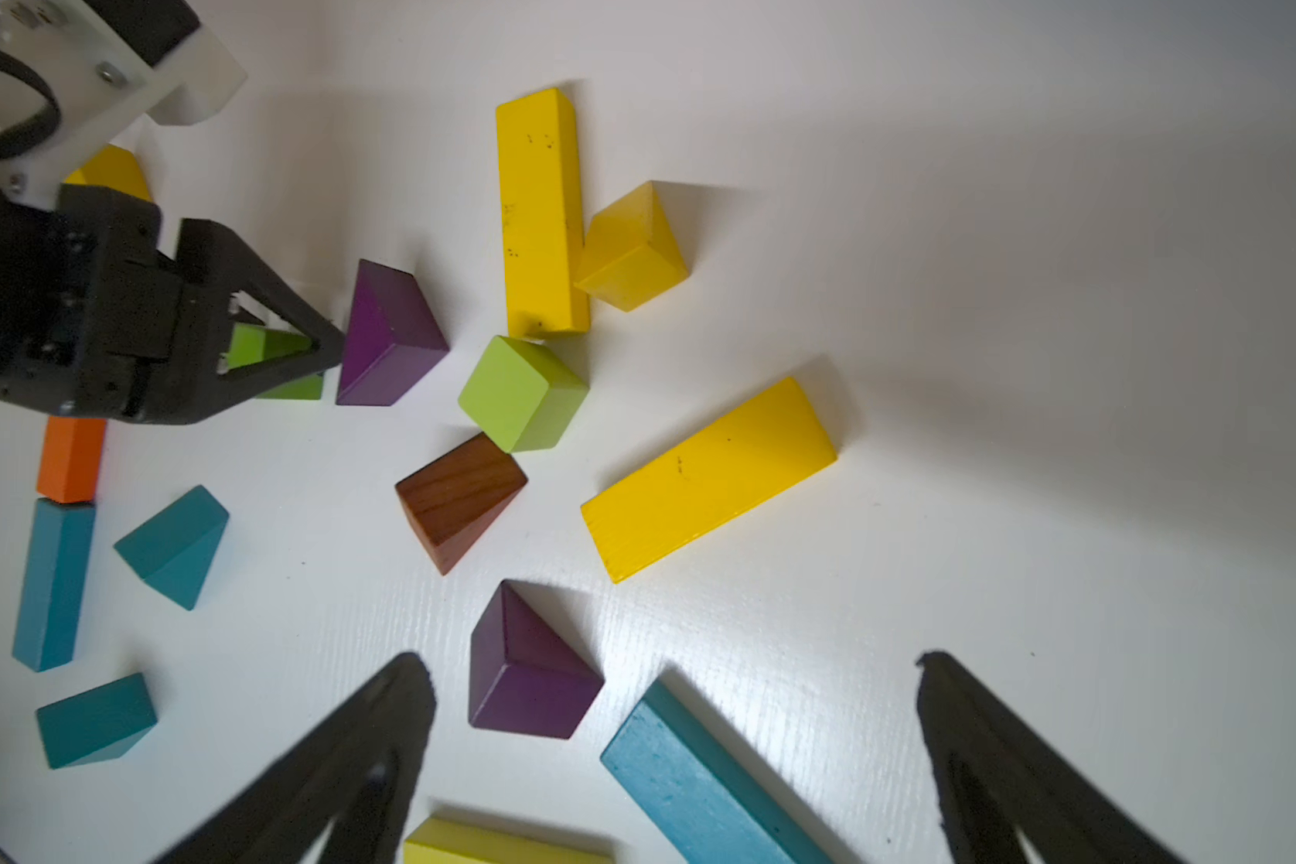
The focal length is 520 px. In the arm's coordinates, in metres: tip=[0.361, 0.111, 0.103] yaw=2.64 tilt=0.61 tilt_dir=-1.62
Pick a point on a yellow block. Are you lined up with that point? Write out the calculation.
Yellow block: at (764, 446)
Going straight down, the gripper lands at: (747, 563)
Offset right in the picture ~ 0.009 m
Offset up in the picture ~ 0.040 m
Picture right, in the arm's axes = (cos(yaw), sin(yaw)) = (cos(2.64), sin(2.64)) = (-0.877, 0.481)
Picture up, in the arm's axes = (-sin(yaw), cos(yaw)) = (-0.481, -0.877)
Move = offset right * picture right + offset up * picture up = 0.009 * (-0.877, 0.481) + 0.040 * (-0.481, -0.877) = (-0.027, -0.031) m
Target = tip + move = (0.361, 0.111) + (-0.027, -0.031) = (0.334, 0.080) m
Length of the move = sqrt((-0.027)**2 + (-0.031)**2) = 0.041 m
Lined up (within 0.02 m)? 0.041 >= 0.02, so no
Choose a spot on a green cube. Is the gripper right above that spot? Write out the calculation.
Green cube: at (522, 397)
Going straight down, the gripper lands at: (747, 563)
Offset right in the picture ~ -0.075 m
Offset up in the picture ~ 0.055 m
Picture right, in the arm's axes = (cos(yaw), sin(yaw)) = (cos(2.64), sin(2.64)) = (-0.877, 0.481)
Picture up, in the arm's axes = (-sin(yaw), cos(yaw)) = (-0.481, -0.877)
Move = offset right * picture right + offset up * picture up = -0.075 * (-0.877, 0.481) + 0.055 * (-0.481, -0.877) = (0.039, -0.084) m
Target = tip + move = (0.361, 0.111) + (0.039, -0.084) = (0.400, 0.027) m
Length of the move = sqrt(0.039**2 + (-0.084)**2) = 0.093 m
Lined up (within 0.02 m)? 0.093 >= 0.02, so no
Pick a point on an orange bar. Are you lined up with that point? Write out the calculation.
Orange bar: at (73, 436)
Going straight down, the gripper lands at: (747, 563)
Offset right in the picture ~ -0.387 m
Offset up in the picture ~ 0.039 m
Picture right, in the arm's axes = (cos(yaw), sin(yaw)) = (cos(2.64), sin(2.64)) = (-0.877, 0.481)
Picture up, in the arm's axes = (-sin(yaw), cos(yaw)) = (-0.481, -0.877)
Move = offset right * picture right + offset up * picture up = -0.387 * (-0.877, 0.481) + 0.039 * (-0.481, -0.877) = (0.321, -0.220) m
Target = tip + move = (0.361, 0.111) + (0.321, -0.220) = (0.682, -0.109) m
Length of the move = sqrt(0.321**2 + (-0.220)**2) = 0.389 m
Lined up (within 0.02 m)? 0.389 >= 0.02, so no
